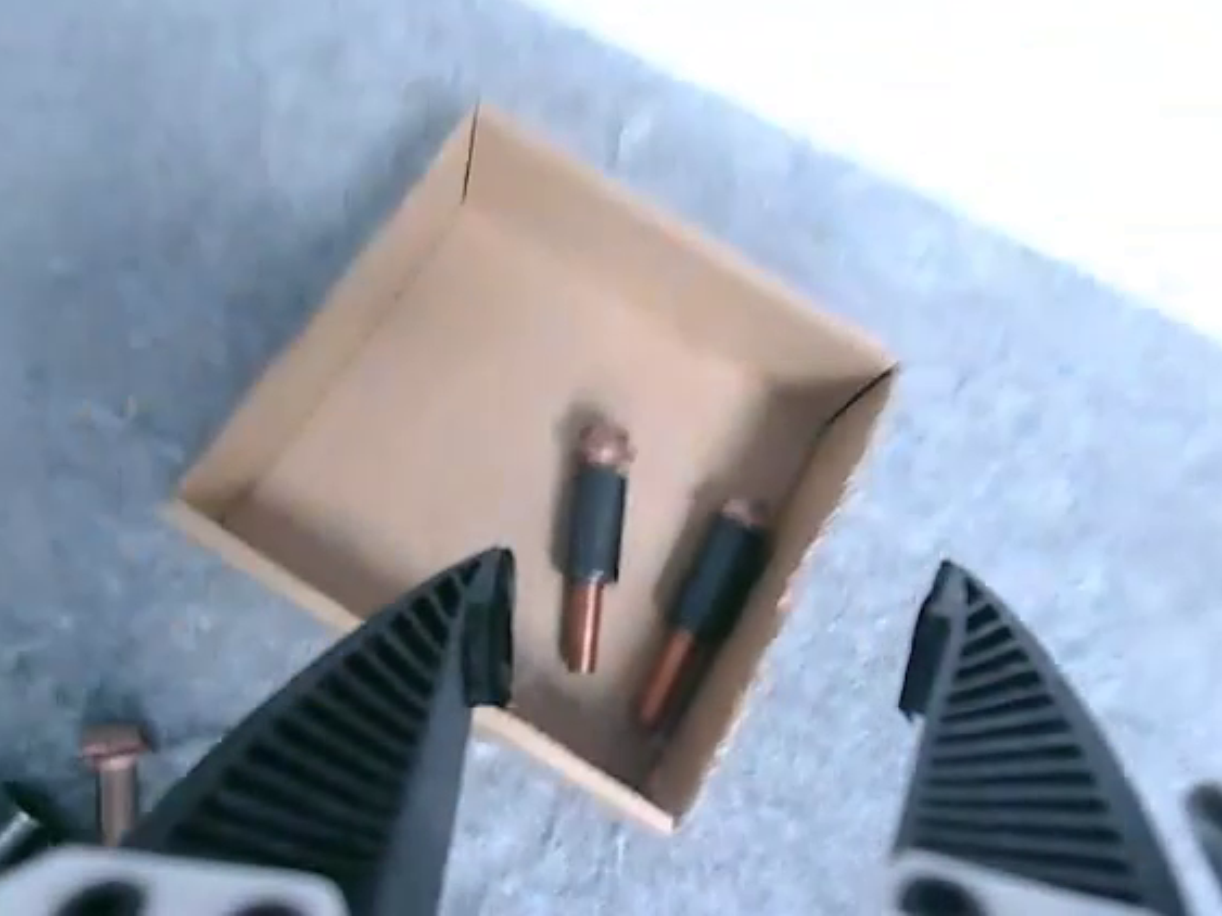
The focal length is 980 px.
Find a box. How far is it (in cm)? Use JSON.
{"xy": [419, 385], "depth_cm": 31.8}
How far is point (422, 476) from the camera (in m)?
0.308
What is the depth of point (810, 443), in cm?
33.3
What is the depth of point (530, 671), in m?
0.294
